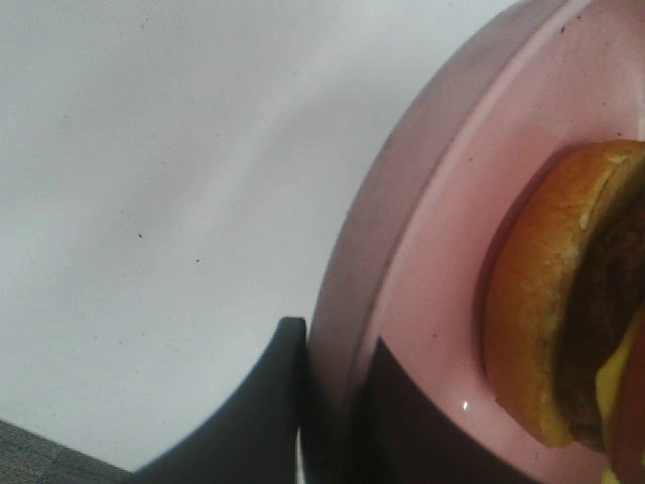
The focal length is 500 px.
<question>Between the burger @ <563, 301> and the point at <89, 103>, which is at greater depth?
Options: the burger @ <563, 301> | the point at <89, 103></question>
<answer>the point at <89, 103></answer>
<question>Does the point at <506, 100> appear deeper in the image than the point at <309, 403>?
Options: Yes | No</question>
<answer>Yes</answer>
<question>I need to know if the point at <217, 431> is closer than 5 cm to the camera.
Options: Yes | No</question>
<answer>No</answer>
